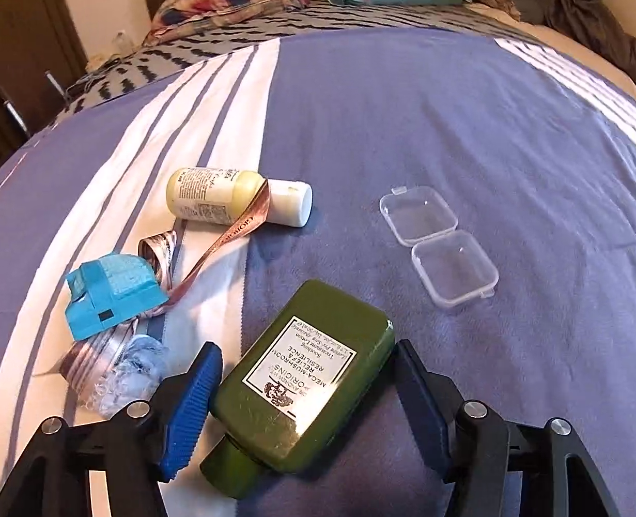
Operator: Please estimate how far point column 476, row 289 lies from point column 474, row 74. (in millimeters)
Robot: 337 millimeters.
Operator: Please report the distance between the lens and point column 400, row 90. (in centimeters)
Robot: 28.0 centimeters.
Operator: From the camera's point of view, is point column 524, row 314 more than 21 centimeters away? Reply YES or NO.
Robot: NO.
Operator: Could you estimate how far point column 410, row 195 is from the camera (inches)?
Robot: 6.9 inches.
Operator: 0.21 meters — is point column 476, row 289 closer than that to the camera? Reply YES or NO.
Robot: YES.
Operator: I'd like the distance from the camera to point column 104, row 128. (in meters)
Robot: 0.383 meters.
